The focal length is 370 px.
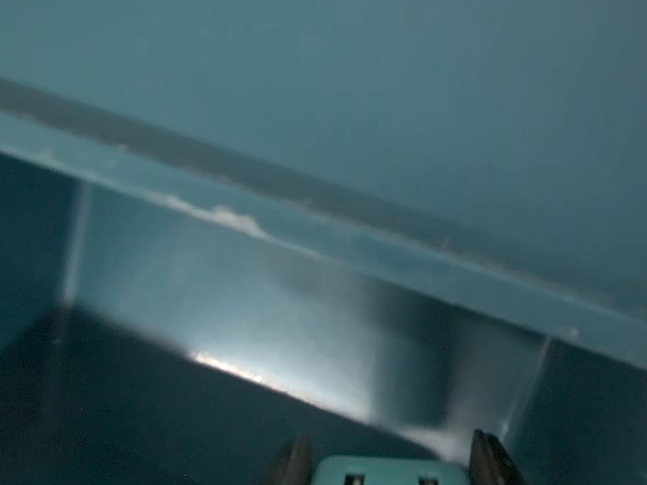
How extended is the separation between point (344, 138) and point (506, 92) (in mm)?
25

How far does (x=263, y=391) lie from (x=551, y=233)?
120 mm

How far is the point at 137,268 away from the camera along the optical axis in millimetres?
152

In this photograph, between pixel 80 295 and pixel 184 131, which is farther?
pixel 80 295

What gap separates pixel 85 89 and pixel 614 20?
0.264ft

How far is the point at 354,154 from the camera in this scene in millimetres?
57

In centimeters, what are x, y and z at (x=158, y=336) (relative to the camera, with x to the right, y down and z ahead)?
(-6.0, 3.3, 15.2)

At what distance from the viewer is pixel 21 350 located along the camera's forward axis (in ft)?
0.50

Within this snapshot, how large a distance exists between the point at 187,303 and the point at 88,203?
1.97 inches

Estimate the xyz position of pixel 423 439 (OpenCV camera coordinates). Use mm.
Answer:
(36, 66, 128)

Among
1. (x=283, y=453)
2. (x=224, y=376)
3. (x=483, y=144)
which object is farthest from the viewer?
(x=224, y=376)

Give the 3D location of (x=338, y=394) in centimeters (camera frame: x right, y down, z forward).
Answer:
(0.6, 5.2, 13.6)

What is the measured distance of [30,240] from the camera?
146mm

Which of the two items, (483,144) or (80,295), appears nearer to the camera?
(483,144)

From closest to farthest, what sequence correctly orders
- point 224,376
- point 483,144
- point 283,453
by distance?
1. point 483,144
2. point 283,453
3. point 224,376

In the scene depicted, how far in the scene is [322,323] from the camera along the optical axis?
0.14 m

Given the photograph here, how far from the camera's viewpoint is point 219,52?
0.200 ft

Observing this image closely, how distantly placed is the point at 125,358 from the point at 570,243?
15.8 centimetres

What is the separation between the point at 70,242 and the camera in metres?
0.16

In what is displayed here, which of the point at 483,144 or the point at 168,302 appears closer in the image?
the point at 483,144

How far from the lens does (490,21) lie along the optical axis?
5.1cm

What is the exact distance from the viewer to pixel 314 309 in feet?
0.45
